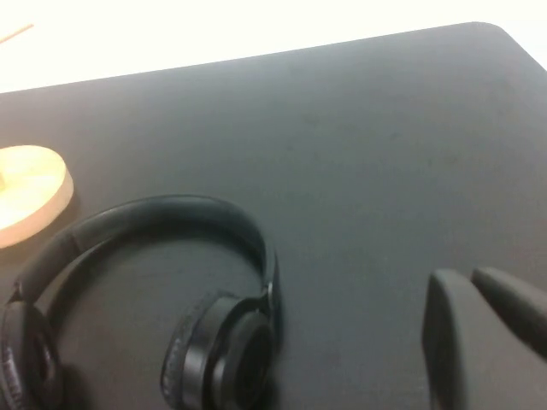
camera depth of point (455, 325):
88 millimetres
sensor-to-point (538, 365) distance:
72 millimetres
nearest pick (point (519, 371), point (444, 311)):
point (519, 371)
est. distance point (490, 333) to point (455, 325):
7 millimetres
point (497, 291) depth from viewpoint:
99 millimetres
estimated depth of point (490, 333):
83 millimetres
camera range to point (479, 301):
95 millimetres
